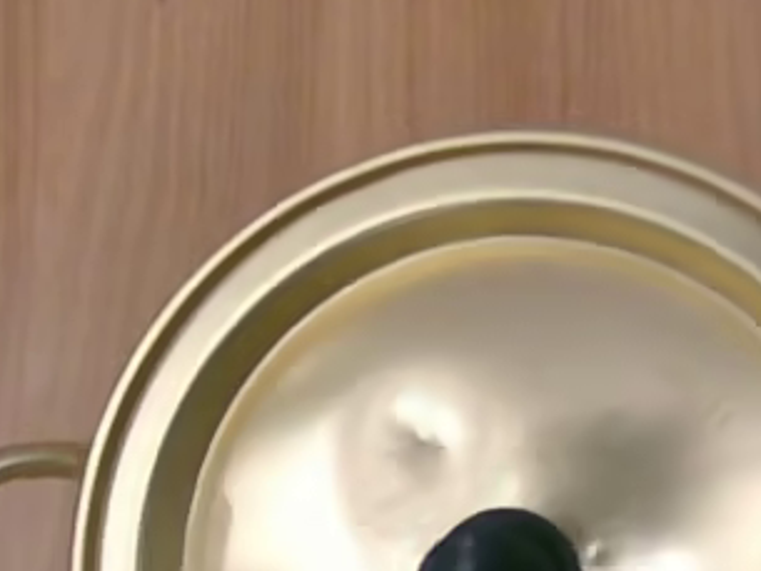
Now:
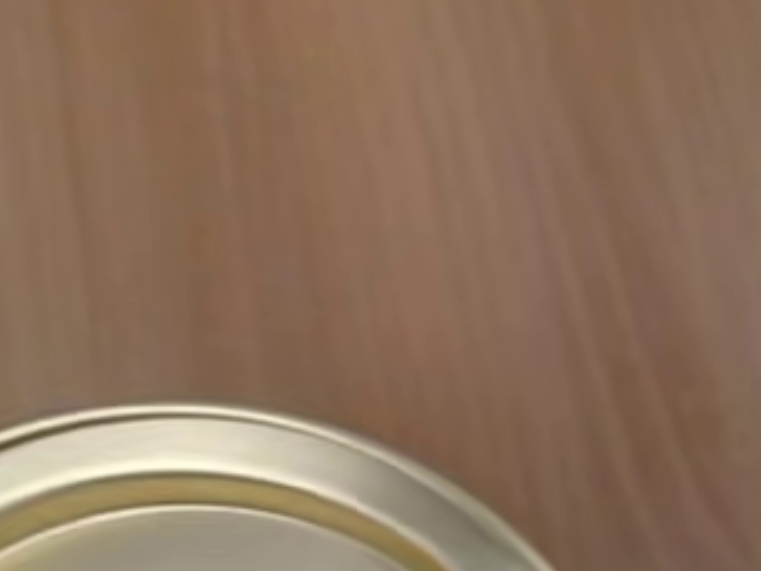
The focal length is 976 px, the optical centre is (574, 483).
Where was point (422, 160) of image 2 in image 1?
[734, 125]
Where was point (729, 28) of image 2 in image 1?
out of view
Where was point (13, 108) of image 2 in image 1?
[355, 39]
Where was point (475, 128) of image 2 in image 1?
out of view
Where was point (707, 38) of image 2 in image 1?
out of view
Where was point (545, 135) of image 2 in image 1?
out of view
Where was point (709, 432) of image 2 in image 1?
out of view
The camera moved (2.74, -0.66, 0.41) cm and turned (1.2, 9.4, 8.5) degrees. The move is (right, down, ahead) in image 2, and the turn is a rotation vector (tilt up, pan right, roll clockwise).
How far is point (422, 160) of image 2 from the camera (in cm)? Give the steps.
Match in image 1: (734, 125)
Lens distortion: small
With the camera's turn undone = (734, 125) rotated by (-1.2, -9.4, -8.5) degrees = (520, 143)
Shift in x = 520 - 422 = 98 px
Pixels from centre = 520 - 574 = -54 px
Depth = (focal length · move right - pixels from centre · move ahead) / shift = (976 · 2.74 - (-54) · 0.41) / 98 = (2674.24 - (-22.14)) / 98 = 2696.38 / 98 = 27.5 cm
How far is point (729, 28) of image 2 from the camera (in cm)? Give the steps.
Match in image 1: out of view, so can't triangulate
Estimated depth ≈ 28.3 cm
